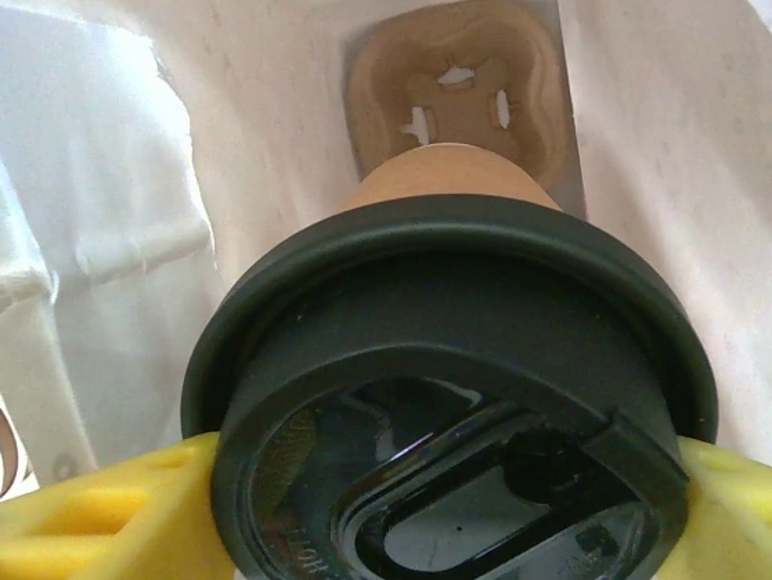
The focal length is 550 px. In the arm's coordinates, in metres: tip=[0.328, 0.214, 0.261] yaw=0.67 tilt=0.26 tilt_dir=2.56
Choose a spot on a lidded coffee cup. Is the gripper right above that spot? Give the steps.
Lidded coffee cup: pixel (457, 396)
Where the gripper would land: (447, 465)
Gap right in the picture ≈ 0.003 m
Gap up in the picture ≈ 0.023 m
Picture right, in the arm's axes = (cos(yaw), sin(yaw)) = (cos(0.67), sin(0.67)) = (0.784, 0.621)
Picture up, in the arm's axes = (-sin(yaw), cos(yaw)) = (-0.621, 0.784)
Move = gap right * picture right + gap up * picture up = 0.003 * (0.784, 0.621) + 0.023 * (-0.621, 0.784) = (-0.012, 0.020) m
New position = tip + move = (0.328, 0.214) + (-0.012, 0.020) = (0.316, 0.234) m
Distance to move = sqrt((-0.012)^2 + 0.020^2) = 0.023 m
Lined up (within 0.02 m)? 0.023 >= 0.02, so no
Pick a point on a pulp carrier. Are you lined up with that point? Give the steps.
Pulp carrier: pixel (457, 72)
Where the gripper would land: (447, 465)
Gap right in the picture ≈ -0.014 m
Gap up in the picture ≈ 0.097 m
Picture right, in the arm's axes = (cos(yaw), sin(yaw)) = (cos(0.67), sin(0.67)) = (0.784, 0.621)
Picture up, in the arm's axes = (-sin(yaw), cos(yaw)) = (-0.621, 0.784)
Move = gap right * picture right + gap up * picture up = -0.014 * (0.784, 0.621) + 0.097 * (-0.621, 0.784) = (-0.071, 0.067) m
New position = tip + move = (0.328, 0.214) + (-0.071, 0.067) = (0.257, 0.281) m
Distance to move = sqrt((-0.071)^2 + 0.067^2) = 0.098 m
Lined up (within 0.02 m)? 0.098 >= 0.02, so no
